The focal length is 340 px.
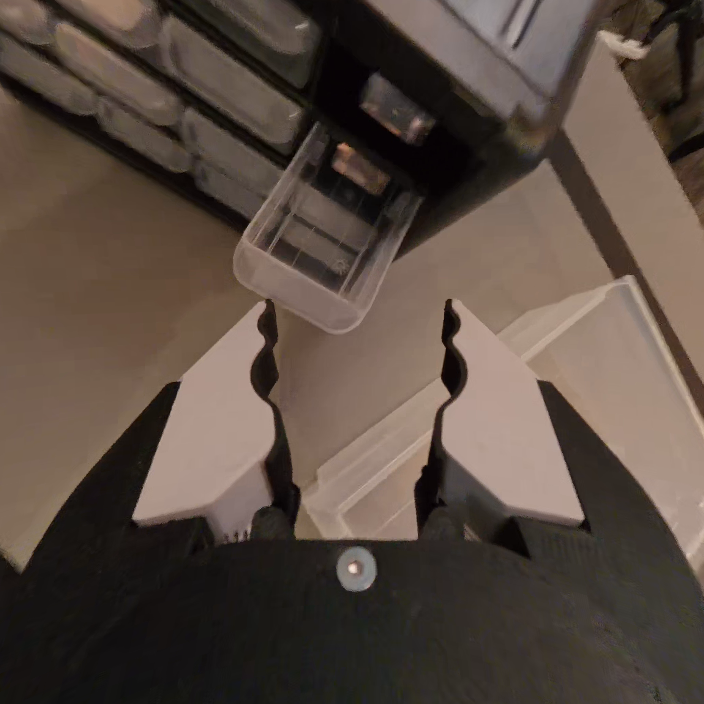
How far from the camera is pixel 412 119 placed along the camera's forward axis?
10.8 centimetres

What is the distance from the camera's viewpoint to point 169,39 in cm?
12.3

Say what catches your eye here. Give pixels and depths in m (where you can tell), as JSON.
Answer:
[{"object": "clear drawer", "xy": [323, 252]}, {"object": "blurred cabinet", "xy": [459, 28], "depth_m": 0.080}]

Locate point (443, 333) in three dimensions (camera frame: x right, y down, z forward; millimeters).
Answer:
(36, -8, 132)

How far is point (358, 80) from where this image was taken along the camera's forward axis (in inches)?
4.61

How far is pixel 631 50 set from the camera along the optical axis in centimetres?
104.6

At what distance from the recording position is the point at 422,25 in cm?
7.7

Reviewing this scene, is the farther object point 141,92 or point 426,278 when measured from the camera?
point 426,278

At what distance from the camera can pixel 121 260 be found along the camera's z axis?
246 mm

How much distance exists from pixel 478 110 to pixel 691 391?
542mm

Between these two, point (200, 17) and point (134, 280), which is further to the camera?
point (134, 280)

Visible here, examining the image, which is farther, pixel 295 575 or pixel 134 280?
pixel 134 280

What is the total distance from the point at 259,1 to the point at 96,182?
0.221 metres

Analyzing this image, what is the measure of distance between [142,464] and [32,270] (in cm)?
24.8

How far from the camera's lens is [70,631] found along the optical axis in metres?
0.049

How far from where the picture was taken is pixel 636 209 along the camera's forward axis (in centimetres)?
40.7

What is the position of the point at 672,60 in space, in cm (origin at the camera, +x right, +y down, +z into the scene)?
(146.4, -133.3, 143.8)

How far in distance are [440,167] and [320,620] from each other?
13.3cm
